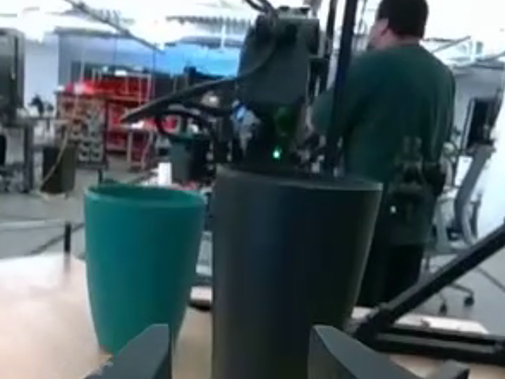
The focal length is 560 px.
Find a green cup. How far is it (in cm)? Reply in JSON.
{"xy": [145, 218], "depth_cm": 31.6}
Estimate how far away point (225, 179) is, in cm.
24.1
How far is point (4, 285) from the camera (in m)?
0.464
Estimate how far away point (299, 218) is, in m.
0.227
